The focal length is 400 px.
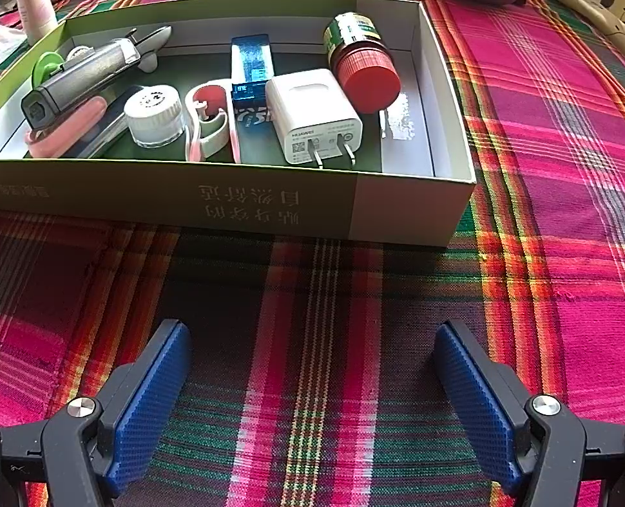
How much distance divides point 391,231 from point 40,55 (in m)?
0.242

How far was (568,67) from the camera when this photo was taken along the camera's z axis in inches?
9.07

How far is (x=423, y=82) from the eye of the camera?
0.612ft

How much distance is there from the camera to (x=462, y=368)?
9.6 cm

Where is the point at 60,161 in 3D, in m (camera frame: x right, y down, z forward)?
(-0.090, -0.031, 0.118)

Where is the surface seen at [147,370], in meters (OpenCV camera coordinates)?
(-0.040, 0.029, 0.089)

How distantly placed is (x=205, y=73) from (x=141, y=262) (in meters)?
0.126

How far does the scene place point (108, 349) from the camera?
0.395 ft

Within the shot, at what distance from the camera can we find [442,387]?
0.375ft

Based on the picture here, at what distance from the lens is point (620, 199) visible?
15.6 cm

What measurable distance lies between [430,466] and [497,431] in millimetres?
38

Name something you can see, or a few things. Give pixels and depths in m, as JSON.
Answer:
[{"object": "red-capped bottle", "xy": [364, 66], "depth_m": 0.157}, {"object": "white charger", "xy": [316, 114], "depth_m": 0.151}, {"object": "shallow green cardboard box", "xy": [209, 204], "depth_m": 0.132}, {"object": "blue packet", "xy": [251, 63], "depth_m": 0.181}, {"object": "pink clip", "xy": [209, 111], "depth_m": 0.168}, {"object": "white jar", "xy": [154, 114], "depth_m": 0.156}]

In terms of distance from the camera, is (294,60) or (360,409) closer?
(360,409)

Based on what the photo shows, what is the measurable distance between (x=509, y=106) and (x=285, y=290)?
166 millimetres

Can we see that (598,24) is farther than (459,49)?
Yes

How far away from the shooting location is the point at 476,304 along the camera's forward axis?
129 mm

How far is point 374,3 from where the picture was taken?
0.193 m

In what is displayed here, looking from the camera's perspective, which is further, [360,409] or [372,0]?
[372,0]
